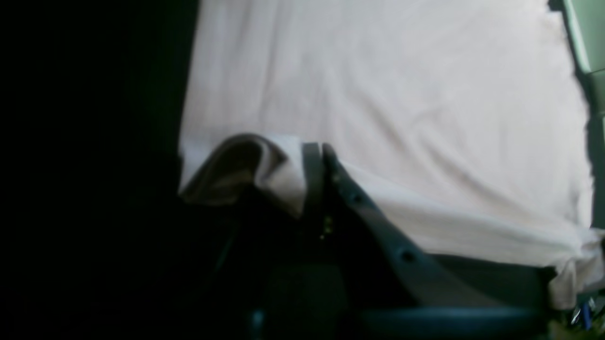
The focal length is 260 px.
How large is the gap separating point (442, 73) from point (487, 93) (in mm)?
83

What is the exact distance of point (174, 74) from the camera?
0.159 meters

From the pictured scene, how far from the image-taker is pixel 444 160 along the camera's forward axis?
0.844 ft

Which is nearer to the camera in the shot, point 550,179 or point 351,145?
point 351,145

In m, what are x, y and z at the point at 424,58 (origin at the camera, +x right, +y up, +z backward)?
(0.122, 0.120, -0.268)

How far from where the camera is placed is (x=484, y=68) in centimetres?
31.9

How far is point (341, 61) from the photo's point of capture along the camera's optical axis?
8.59 inches

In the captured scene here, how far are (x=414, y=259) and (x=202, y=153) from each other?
13.6 centimetres

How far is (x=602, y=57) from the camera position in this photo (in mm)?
517

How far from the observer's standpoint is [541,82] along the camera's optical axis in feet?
1.260

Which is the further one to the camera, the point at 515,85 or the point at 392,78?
the point at 515,85

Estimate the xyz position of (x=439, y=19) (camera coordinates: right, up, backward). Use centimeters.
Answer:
(15.0, 17.5, -29.0)

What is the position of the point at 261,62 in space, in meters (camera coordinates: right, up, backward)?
(-0.033, 0.080, -0.185)

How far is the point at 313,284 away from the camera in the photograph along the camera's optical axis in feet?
0.536

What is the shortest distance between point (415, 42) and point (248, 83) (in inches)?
7.46

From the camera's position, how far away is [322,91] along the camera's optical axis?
0.205 metres

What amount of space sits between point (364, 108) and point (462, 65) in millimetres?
169

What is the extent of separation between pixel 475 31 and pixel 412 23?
116 mm

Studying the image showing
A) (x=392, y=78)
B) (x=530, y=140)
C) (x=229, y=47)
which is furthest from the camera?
(x=530, y=140)

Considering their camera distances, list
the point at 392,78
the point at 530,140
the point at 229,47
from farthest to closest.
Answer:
the point at 530,140
the point at 392,78
the point at 229,47

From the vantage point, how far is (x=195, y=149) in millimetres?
158

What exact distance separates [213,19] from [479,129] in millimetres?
295

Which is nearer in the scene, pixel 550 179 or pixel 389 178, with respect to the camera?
pixel 389 178
